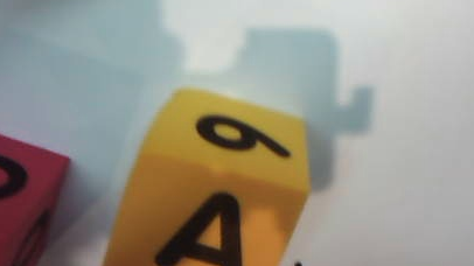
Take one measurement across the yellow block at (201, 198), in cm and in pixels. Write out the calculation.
True size ≈ 4.9 cm
Endpoints: (131, 178), (295, 225)
Apparent size = √((295 − 131)² + (225 − 178)²) = 171 px
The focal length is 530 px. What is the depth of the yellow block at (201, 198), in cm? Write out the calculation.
Distance = focal length × true size ÷ apparent size = 530 × 4.9 ÷ 171 = 15.2 cm
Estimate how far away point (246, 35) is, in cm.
18.5
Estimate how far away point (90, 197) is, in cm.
21.0
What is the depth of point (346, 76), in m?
0.190
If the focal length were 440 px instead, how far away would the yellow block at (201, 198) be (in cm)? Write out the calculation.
Distance = focal length × true size ÷ apparent size = 440 × 4.9 ÷ 171 = 12.6 cm
